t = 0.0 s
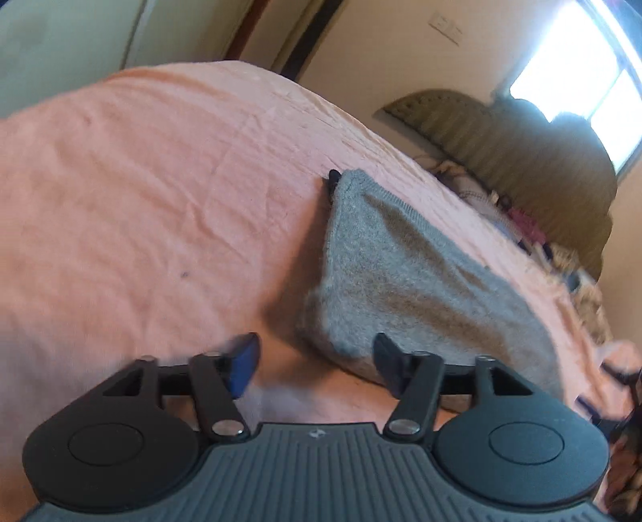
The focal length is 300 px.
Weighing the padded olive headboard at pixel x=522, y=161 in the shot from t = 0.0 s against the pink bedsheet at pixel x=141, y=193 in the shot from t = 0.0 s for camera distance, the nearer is the pink bedsheet.
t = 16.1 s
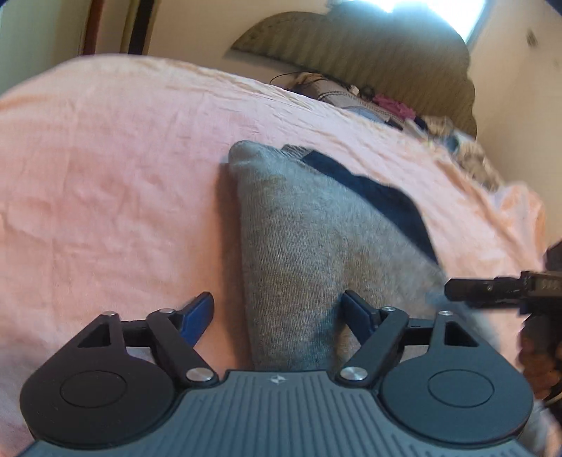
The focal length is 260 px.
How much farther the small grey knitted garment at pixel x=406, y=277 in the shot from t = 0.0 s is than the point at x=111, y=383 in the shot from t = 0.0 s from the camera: 0.163 metres.
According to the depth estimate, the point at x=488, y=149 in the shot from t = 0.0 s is 1.222 metres from the camera.
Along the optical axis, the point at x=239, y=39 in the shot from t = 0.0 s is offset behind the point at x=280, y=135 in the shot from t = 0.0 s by 0.696 metres.
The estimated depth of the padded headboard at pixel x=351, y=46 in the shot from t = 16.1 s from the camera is 1.107 metres.
